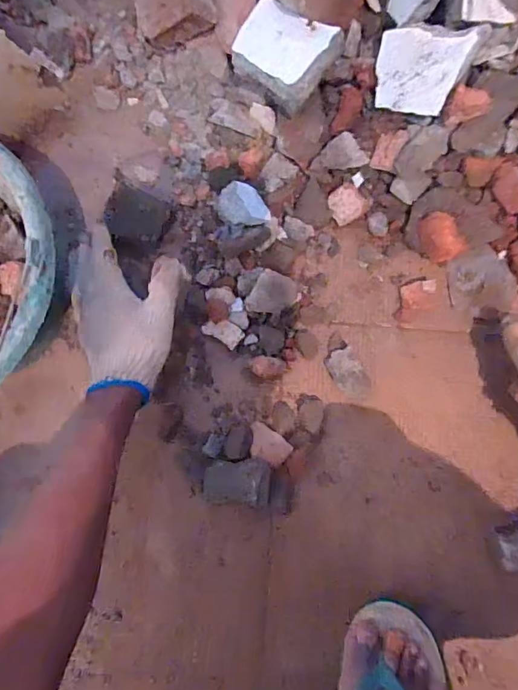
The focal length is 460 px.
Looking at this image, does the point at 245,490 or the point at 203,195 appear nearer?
the point at 245,490

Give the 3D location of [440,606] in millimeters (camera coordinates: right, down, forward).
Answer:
(208, 299, 505)

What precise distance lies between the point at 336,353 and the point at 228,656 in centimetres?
35.6

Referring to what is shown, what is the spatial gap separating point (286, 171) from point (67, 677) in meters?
0.604

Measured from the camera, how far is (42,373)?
0.547 meters

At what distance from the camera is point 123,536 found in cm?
50.8

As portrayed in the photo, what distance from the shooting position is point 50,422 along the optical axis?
1.786 feet

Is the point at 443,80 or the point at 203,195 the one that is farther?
the point at 203,195

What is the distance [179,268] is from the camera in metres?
0.478

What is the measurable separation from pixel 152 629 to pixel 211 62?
0.650 metres

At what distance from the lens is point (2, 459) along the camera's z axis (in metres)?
0.533

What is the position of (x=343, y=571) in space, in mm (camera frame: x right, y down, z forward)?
(97, 260, 516)

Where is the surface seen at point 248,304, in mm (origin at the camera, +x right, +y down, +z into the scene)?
(-11, -45, 519)

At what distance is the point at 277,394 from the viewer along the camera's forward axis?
21.46 inches

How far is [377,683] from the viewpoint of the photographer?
45.4 centimetres

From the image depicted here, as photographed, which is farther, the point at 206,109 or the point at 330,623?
the point at 206,109

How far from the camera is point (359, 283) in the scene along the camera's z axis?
56.3 cm

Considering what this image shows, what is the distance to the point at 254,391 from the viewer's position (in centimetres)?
54.4

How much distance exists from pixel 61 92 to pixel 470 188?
0.508 meters

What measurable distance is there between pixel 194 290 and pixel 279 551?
0.317 m

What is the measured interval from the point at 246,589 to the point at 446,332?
1.260 feet
